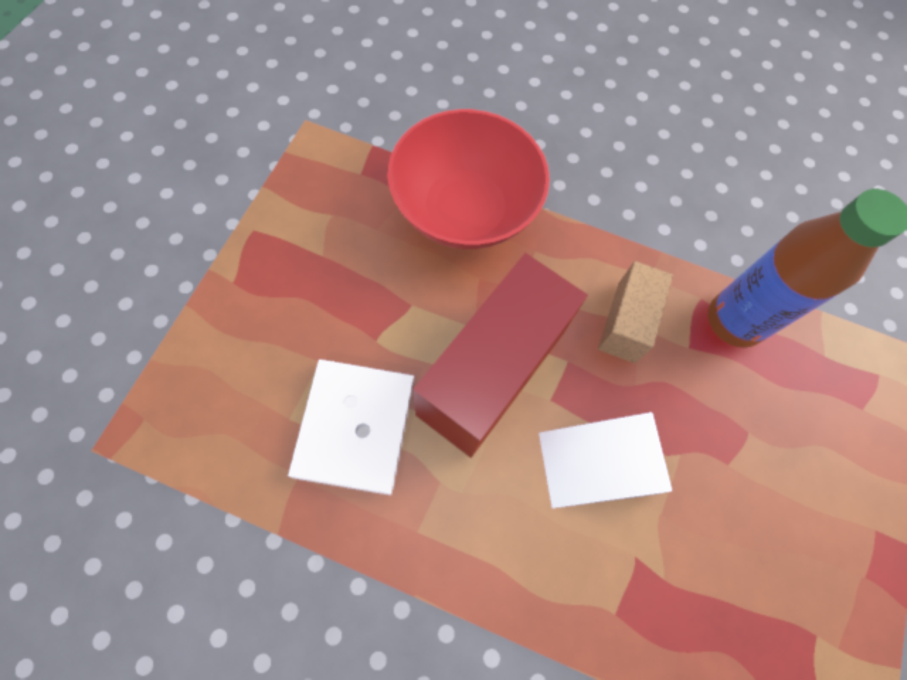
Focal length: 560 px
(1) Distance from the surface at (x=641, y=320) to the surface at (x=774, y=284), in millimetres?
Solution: 86 mm
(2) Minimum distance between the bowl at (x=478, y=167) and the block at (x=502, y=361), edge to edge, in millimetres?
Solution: 29 mm
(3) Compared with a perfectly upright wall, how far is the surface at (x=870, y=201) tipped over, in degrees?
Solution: 90 degrees
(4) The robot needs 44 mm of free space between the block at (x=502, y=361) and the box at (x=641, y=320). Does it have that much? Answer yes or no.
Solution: no
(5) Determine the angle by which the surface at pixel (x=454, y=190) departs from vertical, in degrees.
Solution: 90 degrees
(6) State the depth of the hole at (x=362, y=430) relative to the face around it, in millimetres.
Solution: 11 mm
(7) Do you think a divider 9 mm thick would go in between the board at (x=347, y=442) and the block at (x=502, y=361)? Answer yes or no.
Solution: no
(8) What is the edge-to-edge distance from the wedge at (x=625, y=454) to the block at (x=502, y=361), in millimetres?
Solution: 28 mm
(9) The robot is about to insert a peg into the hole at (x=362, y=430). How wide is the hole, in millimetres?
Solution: 11 mm
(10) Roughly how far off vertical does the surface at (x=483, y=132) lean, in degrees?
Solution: 25 degrees
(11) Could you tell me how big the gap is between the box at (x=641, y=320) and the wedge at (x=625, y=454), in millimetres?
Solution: 45 mm
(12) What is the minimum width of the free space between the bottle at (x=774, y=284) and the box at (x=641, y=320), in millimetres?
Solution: 44 mm
